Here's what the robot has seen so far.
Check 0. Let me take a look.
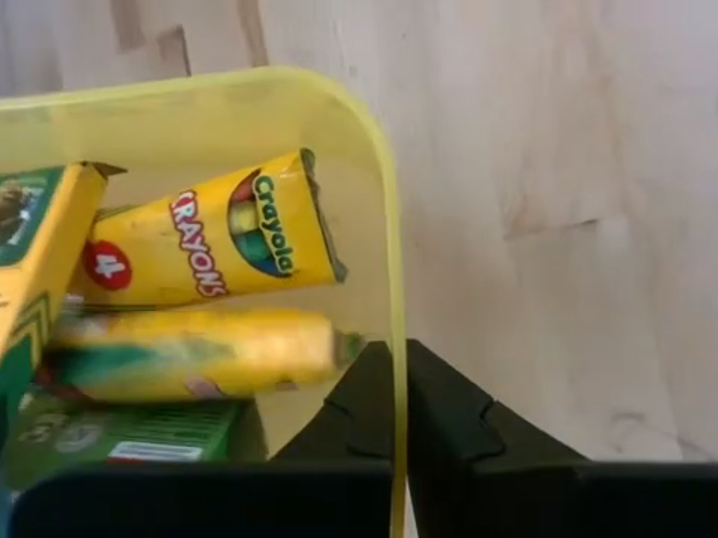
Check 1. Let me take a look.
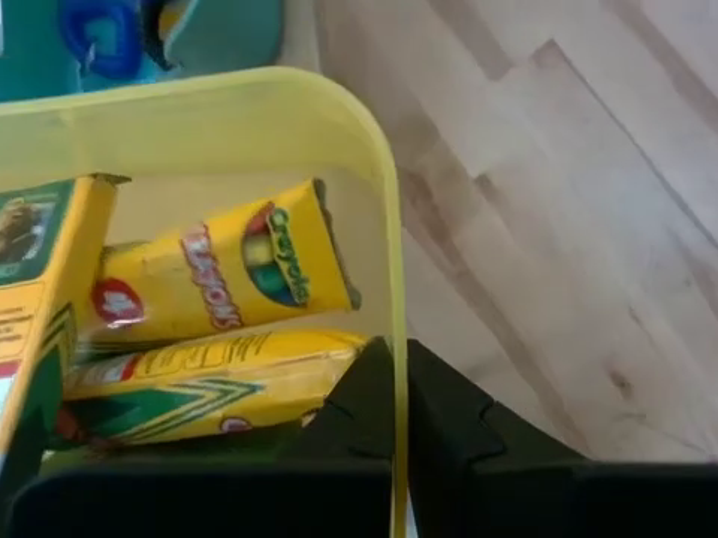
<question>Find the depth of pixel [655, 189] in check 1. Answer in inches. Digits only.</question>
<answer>10.9</answer>
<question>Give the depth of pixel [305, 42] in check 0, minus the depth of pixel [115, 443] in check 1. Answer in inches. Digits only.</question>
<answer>3.9</answer>
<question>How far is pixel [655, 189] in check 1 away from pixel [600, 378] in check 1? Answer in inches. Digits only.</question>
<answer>4.5</answer>
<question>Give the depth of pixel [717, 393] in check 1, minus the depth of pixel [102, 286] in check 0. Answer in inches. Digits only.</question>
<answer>5.1</answer>
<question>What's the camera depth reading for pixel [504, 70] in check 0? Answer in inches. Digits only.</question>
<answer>7.4</answer>
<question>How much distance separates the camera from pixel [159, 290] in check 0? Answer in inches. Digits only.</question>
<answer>5.4</answer>
